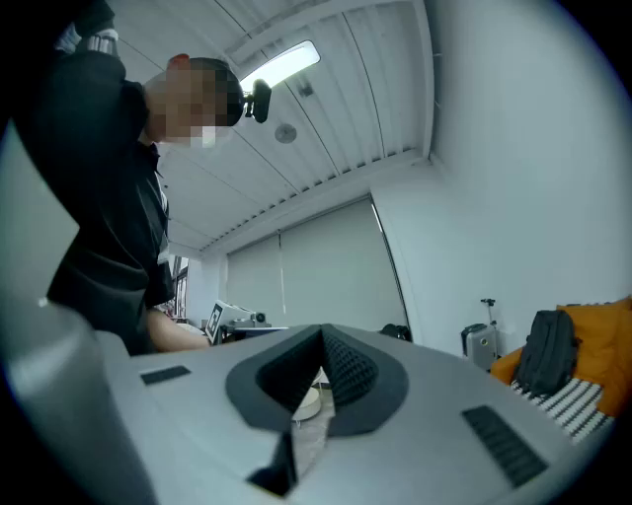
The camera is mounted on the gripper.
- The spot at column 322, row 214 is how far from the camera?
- 2.4 meters.
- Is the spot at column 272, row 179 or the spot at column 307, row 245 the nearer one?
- The spot at column 272, row 179.
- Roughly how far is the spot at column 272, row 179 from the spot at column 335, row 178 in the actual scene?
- 1.0 meters.
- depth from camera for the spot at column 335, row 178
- 2.2 meters.
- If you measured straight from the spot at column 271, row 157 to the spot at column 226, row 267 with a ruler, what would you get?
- 2.8 meters.
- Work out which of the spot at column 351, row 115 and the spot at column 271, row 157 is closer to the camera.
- The spot at column 351, row 115.
